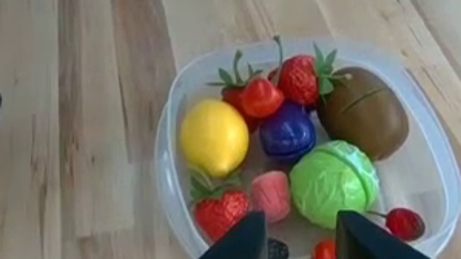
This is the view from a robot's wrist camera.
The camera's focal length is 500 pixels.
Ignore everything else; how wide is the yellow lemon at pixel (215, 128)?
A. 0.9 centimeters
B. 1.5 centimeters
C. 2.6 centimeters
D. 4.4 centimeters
D.
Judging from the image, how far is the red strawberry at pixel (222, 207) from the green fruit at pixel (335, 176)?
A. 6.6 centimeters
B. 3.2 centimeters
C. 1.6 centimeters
A.
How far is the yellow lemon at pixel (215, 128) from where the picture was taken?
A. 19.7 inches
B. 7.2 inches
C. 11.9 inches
C.
